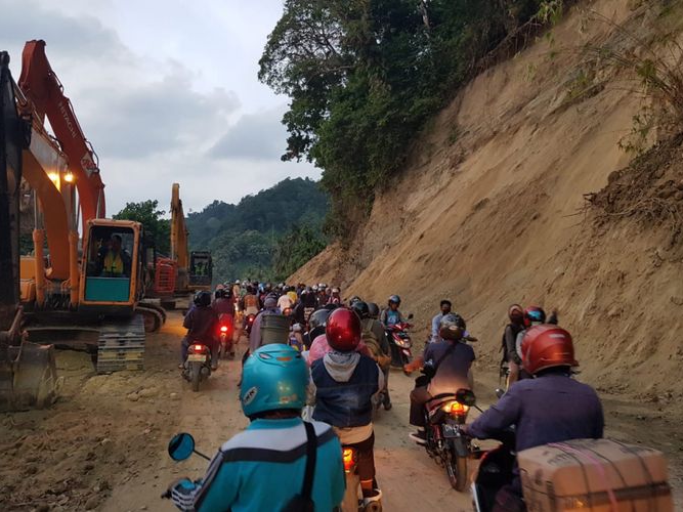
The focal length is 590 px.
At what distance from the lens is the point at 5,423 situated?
826 cm

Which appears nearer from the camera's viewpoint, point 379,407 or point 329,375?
point 329,375

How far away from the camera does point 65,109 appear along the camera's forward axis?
13.7 m

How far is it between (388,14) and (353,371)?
2729cm

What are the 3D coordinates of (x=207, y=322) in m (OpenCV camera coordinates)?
(-2.61, 1.29, 11.40)

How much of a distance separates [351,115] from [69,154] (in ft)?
52.3

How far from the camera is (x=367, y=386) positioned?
484 cm

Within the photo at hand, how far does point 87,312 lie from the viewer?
41.1 ft

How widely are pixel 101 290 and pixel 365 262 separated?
18855mm

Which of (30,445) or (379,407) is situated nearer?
(30,445)

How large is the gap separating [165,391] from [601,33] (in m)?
19.4

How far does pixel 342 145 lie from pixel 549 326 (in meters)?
25.6

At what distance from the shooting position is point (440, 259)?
20507 millimetres

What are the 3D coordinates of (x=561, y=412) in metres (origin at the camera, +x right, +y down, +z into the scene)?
(1.28, 0.91, 3.42)

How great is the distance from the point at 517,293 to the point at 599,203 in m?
3.05

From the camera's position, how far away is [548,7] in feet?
32.4

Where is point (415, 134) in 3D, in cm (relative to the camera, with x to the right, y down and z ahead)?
(354, -583, 2827)

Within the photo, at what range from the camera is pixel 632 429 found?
7.76 m

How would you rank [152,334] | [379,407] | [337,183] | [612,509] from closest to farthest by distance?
[612,509], [379,407], [152,334], [337,183]

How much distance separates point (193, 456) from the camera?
7.24m

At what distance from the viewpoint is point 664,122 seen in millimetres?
12596

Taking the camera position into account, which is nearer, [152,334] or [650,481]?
[650,481]

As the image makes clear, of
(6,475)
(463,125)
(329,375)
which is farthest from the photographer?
(463,125)
